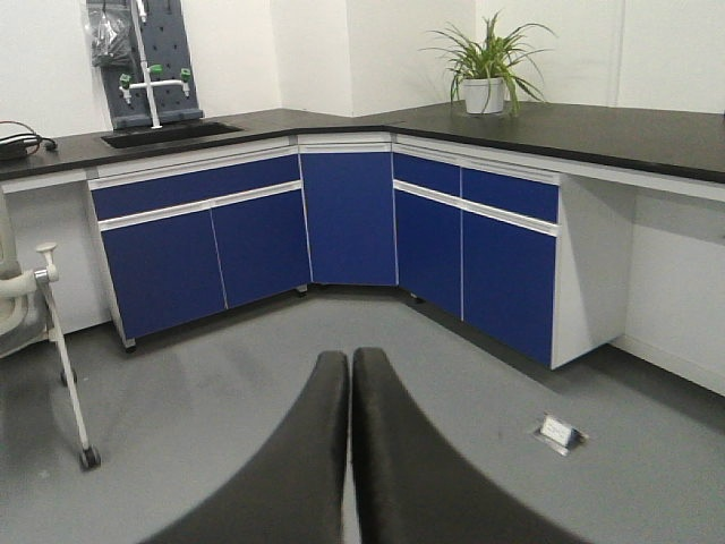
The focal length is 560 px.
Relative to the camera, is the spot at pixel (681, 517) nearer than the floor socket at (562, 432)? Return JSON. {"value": true}
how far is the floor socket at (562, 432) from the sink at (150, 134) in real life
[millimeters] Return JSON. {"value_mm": 1936}
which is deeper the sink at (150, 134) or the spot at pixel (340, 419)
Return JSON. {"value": "sink at (150, 134)"}
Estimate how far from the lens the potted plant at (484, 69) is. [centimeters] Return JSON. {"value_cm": 211.4}
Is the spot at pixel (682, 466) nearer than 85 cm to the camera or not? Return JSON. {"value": false}
